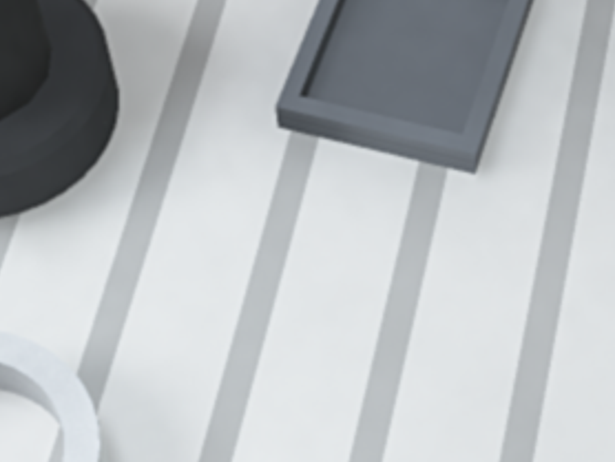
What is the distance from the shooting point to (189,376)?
0.700m

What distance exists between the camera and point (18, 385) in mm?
692

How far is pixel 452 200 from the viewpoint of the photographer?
2.405 ft

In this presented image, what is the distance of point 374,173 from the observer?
742 mm

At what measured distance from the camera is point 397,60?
2.513 ft

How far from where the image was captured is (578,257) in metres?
0.716

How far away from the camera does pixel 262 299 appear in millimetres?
715

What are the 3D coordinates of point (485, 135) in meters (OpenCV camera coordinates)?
(0.069, -0.037, 0.740)

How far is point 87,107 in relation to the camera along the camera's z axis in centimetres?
72.6

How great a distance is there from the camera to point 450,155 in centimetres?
73.3
